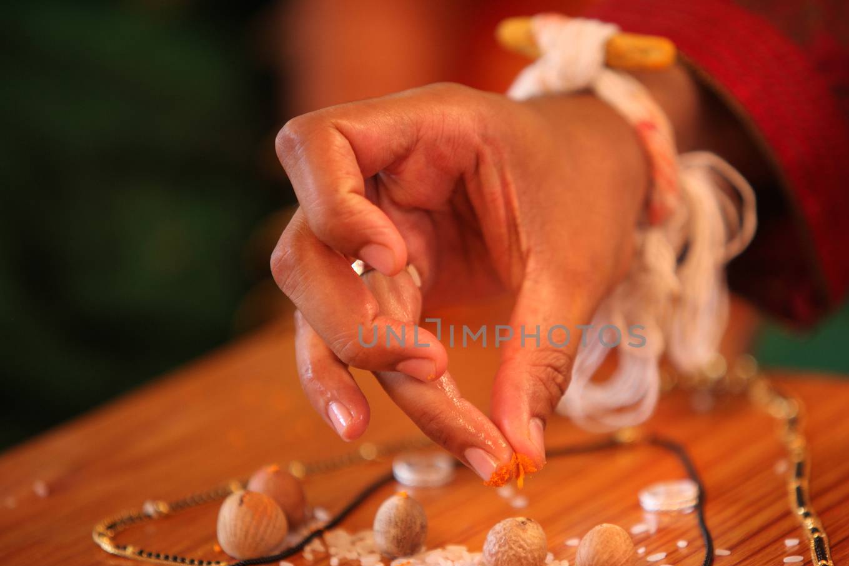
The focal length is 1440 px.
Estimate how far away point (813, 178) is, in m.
0.571
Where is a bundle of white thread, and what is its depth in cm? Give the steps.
Position in the image: (661, 242)
Opposite edges: (613, 26), (649, 416)
Size in the image = sqrt((649 - 613)^2 + (416 - 26)^2) = 392 px
Real size ≈ 15.5 cm
Distance from the camera = focal length * real size / size in the image = 1440 * 15.5 / 392 = 56.9 cm
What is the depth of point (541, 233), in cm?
48.1
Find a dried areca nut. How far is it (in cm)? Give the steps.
Position in the image: (250, 525)
Opposite edges: (216, 525), (287, 525)
Size in the image = 287 - 216 = 71 px
Real size ≈ 2.3 cm
Distance from the camera = focal length * real size / size in the image = 1440 * 2.3 / 71 = 46.6 cm
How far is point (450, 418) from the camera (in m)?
0.430
